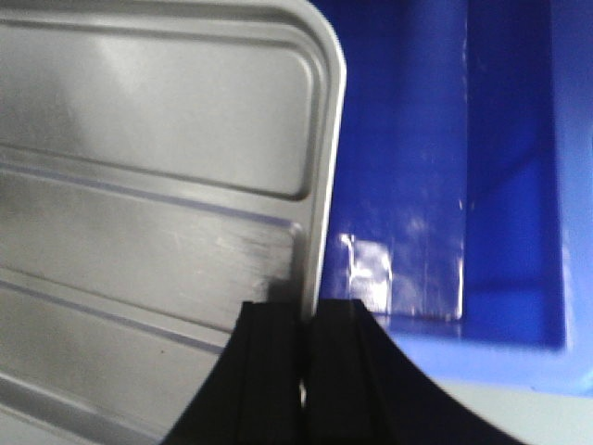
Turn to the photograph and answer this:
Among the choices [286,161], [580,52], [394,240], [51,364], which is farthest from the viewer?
[394,240]

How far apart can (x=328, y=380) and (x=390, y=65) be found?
0.383 metres

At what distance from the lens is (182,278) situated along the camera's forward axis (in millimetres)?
134

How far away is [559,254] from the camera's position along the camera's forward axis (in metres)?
0.185

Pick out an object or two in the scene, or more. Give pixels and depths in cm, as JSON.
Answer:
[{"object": "open blue box", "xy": [417, 139], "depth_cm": 39.8}]

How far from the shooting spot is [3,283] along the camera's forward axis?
0.513ft

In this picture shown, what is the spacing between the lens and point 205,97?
0.132 metres

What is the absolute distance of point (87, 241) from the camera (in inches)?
5.64

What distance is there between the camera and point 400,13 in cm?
39.6

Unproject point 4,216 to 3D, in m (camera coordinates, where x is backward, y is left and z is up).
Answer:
(-0.153, 0.098, -0.003)

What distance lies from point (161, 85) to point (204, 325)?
7.1 centimetres

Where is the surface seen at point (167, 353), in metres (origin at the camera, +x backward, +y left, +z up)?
(-0.137, 0.039, -0.044)

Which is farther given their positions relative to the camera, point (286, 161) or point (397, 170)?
point (397, 170)

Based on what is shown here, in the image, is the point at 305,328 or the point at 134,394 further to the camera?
the point at 134,394

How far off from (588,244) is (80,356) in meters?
0.222

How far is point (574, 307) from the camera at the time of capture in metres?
0.172

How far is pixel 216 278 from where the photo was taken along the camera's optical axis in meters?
0.131

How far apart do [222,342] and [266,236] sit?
0.113 ft
